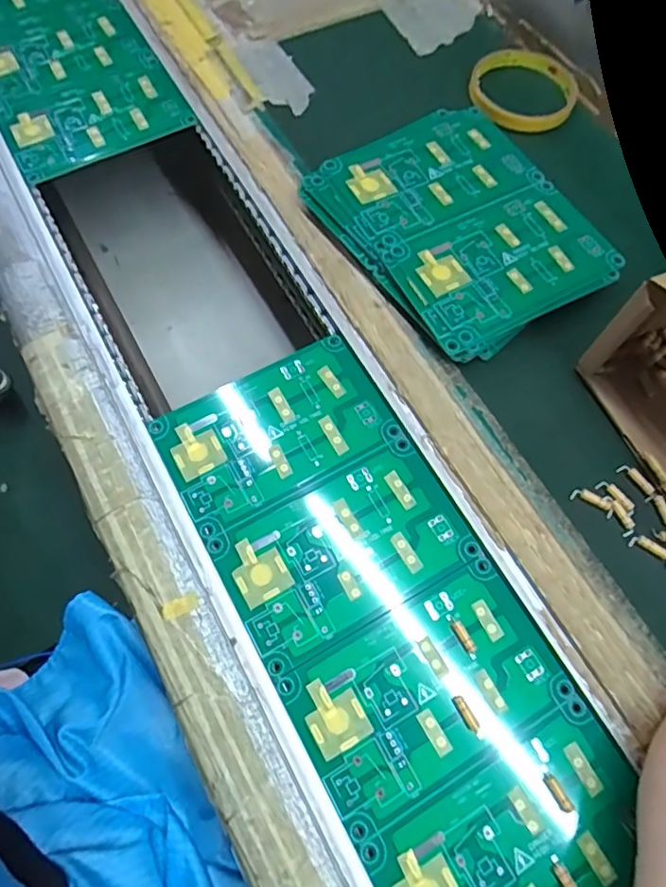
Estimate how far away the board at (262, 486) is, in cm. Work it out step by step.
Endpoints: (247, 378), (368, 622)
Physical size ≈ 16.2 cm
Size in pixels = √((368 - 247)² + (622 - 378)²) = 272 px
Focal length ≈ 570 px
Distance from the camera = focal length · physical size / size in pixels = 570 · 16.2 / 272 = 33.9 cm
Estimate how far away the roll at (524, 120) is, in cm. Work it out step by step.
Endpoints: (468, 91), (579, 91)
Physical size ≈ 8.9 cm
Size in pixels = 579 - 468 = 111 px
Distance from the camera = focal length · physical size / size in pixels = 570 · 8.9 / 111 = 45.7 cm
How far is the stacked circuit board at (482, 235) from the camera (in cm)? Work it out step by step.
Endpoints: (301, 182), (624, 266)
Physical size ≈ 22.6 cm
Size in pixels = √((624 - 301)² + (266 - 182)²) = 334 px
Distance from the camera = focal length · physical size / size in pixels = 570 · 22.6 / 334 = 38.6 cm
